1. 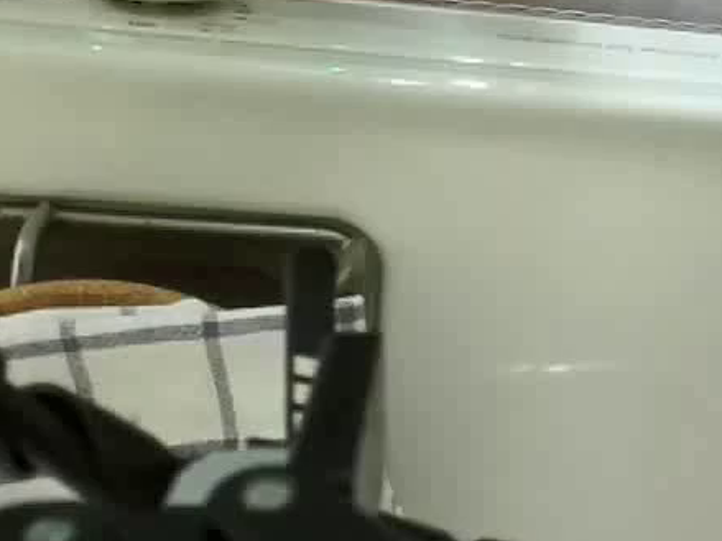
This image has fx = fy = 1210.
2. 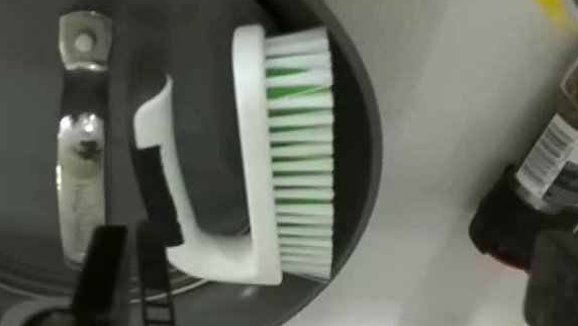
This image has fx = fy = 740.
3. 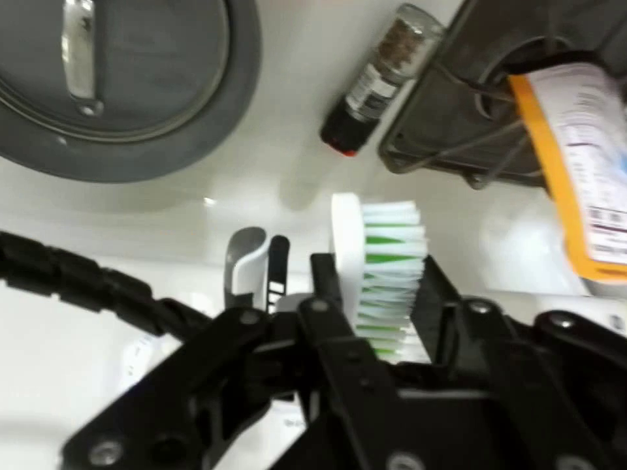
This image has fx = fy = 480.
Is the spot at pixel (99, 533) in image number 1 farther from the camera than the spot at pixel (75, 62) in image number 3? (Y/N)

N

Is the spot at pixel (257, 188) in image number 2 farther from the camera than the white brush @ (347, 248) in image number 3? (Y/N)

Y

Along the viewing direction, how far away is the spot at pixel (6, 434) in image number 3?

about 418 millimeters

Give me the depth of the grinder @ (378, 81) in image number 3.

about 367 millimeters

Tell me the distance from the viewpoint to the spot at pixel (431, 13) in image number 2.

about 314 millimeters

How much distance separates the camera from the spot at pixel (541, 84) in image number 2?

about 344 millimeters

